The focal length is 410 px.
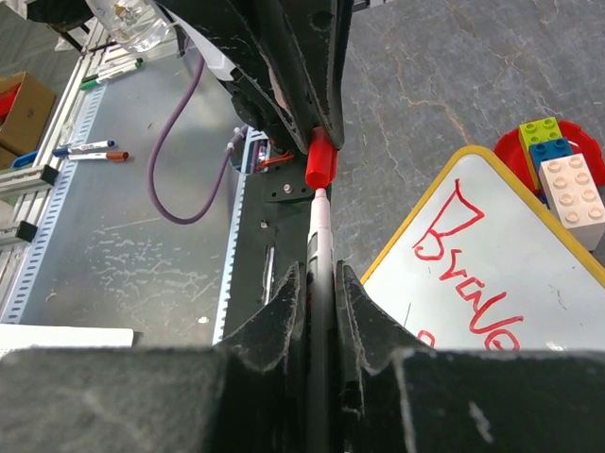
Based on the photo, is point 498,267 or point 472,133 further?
point 472,133

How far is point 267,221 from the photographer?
0.51 metres

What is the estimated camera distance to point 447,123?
46.9 centimetres

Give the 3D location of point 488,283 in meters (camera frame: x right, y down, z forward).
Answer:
(0.122, 0.037, 0.259)

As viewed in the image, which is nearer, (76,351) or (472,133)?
(76,351)

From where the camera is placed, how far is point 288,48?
157 mm

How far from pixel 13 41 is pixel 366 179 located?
396.1 centimetres

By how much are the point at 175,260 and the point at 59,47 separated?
10.343 ft

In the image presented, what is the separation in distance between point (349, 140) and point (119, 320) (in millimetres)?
373

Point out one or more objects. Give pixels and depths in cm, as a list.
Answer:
- marker pen [320,227]: 16.3 cm
- cap [320,163]: 18.9 cm

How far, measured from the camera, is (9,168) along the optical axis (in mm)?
2237

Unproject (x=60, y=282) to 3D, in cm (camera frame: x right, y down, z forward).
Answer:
(-35.1, 8.2, 61.4)

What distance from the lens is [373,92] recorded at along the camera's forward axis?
1.760ft

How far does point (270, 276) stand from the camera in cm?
47.4

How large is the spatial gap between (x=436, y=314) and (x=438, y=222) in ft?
0.23

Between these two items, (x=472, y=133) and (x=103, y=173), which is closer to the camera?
(x=472, y=133)

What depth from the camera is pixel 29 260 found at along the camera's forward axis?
0.67 m

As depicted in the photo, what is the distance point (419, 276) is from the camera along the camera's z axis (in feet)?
1.02
